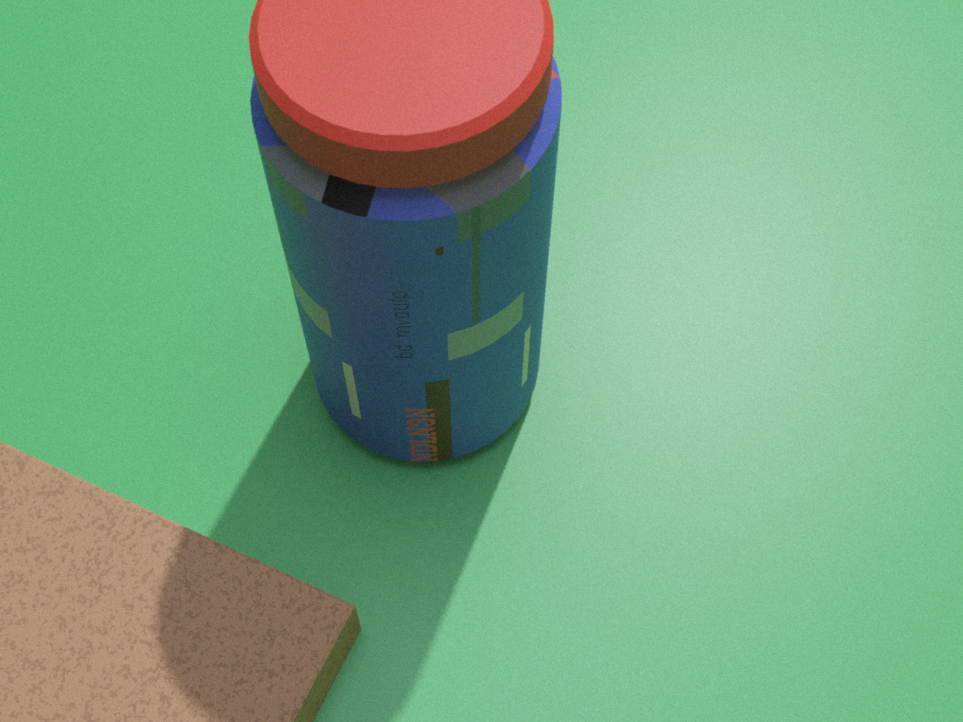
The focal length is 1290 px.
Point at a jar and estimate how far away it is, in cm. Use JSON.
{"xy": [412, 206], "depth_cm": 24.2}
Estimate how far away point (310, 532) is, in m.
0.338
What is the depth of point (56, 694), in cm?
29.6
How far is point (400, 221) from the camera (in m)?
0.243
